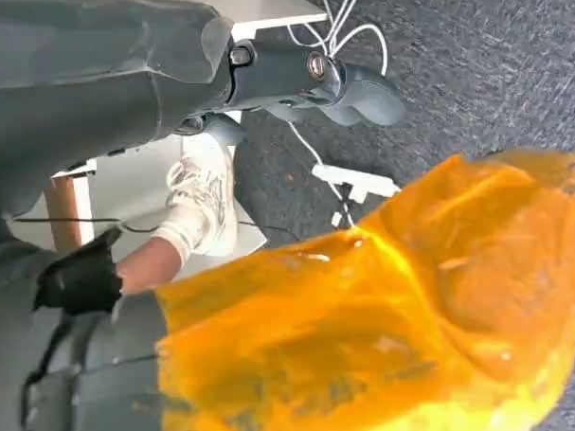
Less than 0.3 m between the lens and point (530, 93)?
No
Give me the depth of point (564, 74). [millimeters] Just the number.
502
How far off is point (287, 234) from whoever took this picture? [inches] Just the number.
41.6
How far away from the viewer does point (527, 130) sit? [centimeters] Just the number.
55.0
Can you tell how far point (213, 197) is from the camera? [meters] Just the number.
0.727
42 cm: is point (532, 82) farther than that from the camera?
Yes
